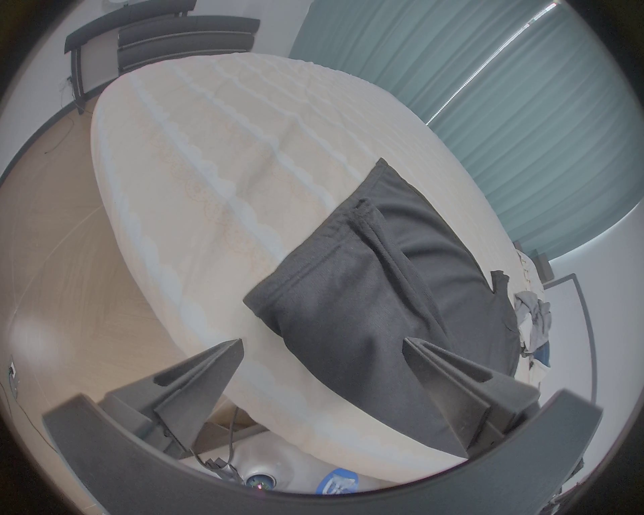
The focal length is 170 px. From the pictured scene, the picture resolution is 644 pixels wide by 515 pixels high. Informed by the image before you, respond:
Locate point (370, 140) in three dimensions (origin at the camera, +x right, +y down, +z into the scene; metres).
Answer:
(0.091, -0.215, 0.275)

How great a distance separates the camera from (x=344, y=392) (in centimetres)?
10.7

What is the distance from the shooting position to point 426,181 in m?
0.32

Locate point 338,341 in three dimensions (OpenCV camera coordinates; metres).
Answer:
(0.012, 0.059, 0.115)

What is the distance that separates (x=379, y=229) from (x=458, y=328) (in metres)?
0.17

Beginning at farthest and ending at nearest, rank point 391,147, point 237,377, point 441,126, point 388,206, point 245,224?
point 441,126
point 391,147
point 388,206
point 245,224
point 237,377

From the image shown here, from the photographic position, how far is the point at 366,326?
128 mm

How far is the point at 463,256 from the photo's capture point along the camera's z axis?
0.26 m

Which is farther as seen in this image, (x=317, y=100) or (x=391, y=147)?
(x=391, y=147)

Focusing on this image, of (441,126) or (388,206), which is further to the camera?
(441,126)

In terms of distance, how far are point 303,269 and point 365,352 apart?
79mm

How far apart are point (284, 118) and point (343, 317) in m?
0.25

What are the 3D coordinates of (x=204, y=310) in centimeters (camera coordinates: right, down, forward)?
(-7.4, 3.3, 9.6)

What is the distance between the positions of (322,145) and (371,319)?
0.700 feet

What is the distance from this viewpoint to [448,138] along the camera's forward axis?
103.0 centimetres

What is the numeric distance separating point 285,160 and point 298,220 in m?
0.07

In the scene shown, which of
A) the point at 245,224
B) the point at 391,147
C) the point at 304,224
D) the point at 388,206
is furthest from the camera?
the point at 391,147

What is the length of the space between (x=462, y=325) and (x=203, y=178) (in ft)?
1.11

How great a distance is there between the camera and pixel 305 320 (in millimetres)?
112

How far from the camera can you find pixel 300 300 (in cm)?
11.6

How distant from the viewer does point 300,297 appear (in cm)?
11.7

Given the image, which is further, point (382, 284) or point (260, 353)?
point (382, 284)

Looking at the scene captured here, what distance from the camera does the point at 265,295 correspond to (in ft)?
0.36
